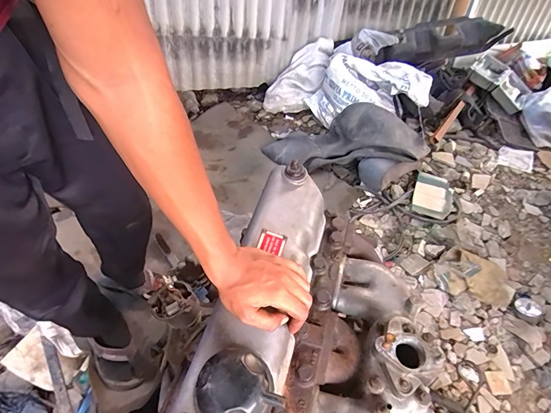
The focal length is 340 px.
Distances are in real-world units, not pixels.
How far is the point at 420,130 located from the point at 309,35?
0.796 m

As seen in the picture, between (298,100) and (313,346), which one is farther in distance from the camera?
(298,100)

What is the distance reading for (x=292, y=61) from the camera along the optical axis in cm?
187.0

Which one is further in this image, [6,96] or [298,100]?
[298,100]

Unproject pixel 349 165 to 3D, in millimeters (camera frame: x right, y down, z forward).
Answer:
(355, -195, 1634)

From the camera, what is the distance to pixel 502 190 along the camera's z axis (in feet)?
4.891

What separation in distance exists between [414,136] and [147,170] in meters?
1.452

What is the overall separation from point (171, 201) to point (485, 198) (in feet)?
5.016

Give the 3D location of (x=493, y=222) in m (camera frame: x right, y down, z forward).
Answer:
(0.870, 0.065, 1.362)

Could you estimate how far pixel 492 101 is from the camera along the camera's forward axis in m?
1.765

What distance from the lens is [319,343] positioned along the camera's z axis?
1.595 ft

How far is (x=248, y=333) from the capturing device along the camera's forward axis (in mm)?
414

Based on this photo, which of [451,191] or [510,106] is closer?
[451,191]

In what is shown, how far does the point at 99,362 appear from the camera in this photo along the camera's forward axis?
0.964m

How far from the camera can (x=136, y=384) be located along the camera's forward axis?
3.110 ft

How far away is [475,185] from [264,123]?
1.052m

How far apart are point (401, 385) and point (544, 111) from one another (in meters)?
1.896

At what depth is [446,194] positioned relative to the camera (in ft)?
4.733

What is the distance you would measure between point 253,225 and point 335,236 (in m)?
0.153

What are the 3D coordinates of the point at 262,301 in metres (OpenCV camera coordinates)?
(-0.015, 0.110, 0.397)

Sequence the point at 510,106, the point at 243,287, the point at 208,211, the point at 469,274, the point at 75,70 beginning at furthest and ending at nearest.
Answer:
the point at 510,106, the point at 469,274, the point at 243,287, the point at 208,211, the point at 75,70

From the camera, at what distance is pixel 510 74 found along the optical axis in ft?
6.353

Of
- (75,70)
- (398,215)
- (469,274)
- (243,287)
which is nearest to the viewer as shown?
(75,70)
